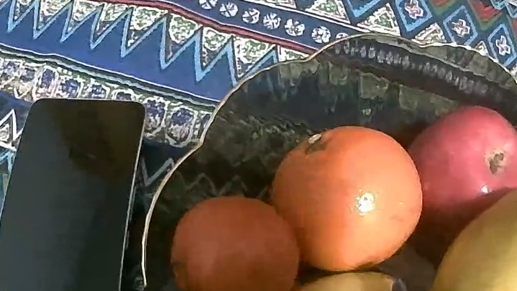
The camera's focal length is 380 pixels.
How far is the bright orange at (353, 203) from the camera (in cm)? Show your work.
Real size ~ 5.6 cm
Endpoints: (317, 134), (383, 260)
Size in the image = sqrt((383 - 317)**2 + (260 - 134)**2) = 142 px
Distance = focal length * real size / size in the image = 380 * 5.6 / 142 = 15.0 cm
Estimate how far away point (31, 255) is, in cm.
15.8
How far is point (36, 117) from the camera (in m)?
0.18
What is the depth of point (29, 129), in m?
0.18
